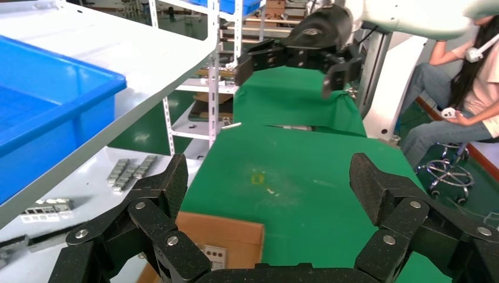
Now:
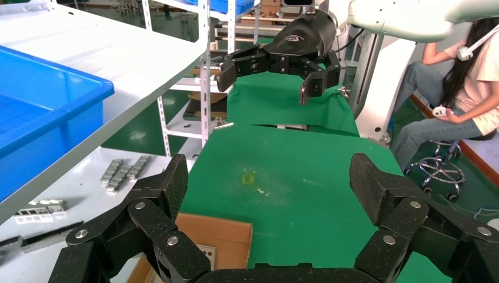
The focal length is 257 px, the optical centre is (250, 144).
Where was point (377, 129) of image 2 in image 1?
[384, 131]
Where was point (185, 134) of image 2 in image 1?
[190, 135]
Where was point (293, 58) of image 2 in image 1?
[312, 52]
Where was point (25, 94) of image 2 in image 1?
[35, 89]
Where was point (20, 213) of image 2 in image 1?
[27, 212]
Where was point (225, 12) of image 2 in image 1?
[232, 12]
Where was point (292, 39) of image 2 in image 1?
[309, 32]
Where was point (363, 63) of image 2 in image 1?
[370, 65]
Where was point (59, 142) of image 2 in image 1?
[70, 136]
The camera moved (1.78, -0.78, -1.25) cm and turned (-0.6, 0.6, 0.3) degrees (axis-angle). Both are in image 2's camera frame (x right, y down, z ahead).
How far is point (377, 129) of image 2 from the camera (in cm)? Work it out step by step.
Same point in image 1: (384, 131)
Lens distortion: small
With the camera's turn undone = (384, 131) rotated by (0.6, -0.6, -0.3) degrees = (381, 128)
Shift in x = 381 - 377 = 4 px, too small to triangulate
Estimated depth ≈ 187.9 cm
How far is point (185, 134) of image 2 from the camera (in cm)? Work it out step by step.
Same point in image 1: (190, 135)
Lens distortion: small
With the camera's turn undone = (190, 135) rotated by (0.6, -0.6, -0.3) degrees = (187, 133)
Shift in x = 187 - 185 = 2 px, too small to triangulate
Estimated depth ≈ 169.5 cm
